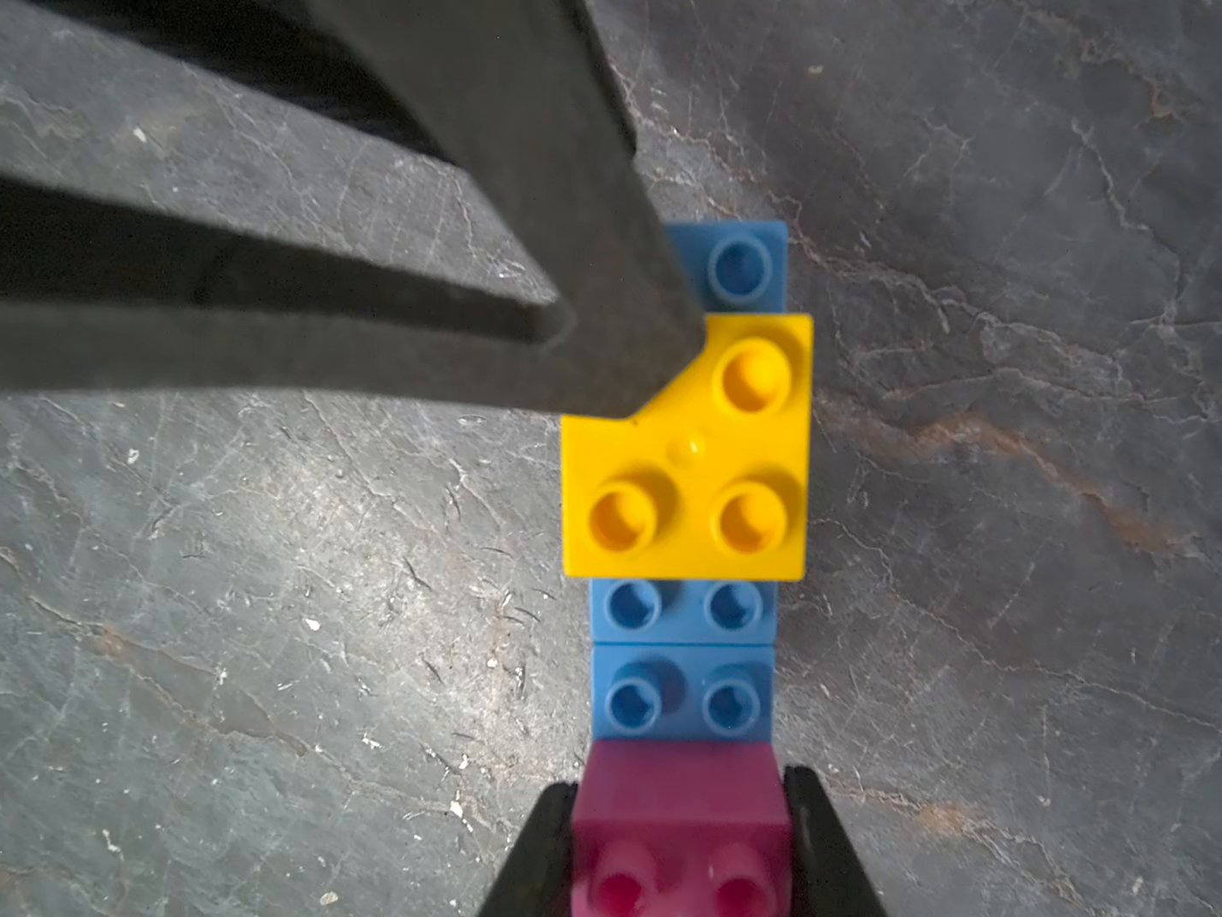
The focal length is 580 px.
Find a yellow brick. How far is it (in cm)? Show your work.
Location: (694, 466)
Edges: (561, 445), (809, 448)
Size in pixels = sqrt((809 - 561)**2 + (448 - 445)**2) = 248 px
True size ~ 3.2 cm
Distance from the camera = focal length * true size / size in pixels = 580 * 3.2 / 248 = 7.5 cm
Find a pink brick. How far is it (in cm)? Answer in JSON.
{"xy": [681, 832], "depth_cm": 8.4}
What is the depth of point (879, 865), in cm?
18.5
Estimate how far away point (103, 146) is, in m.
0.165
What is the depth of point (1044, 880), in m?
0.184
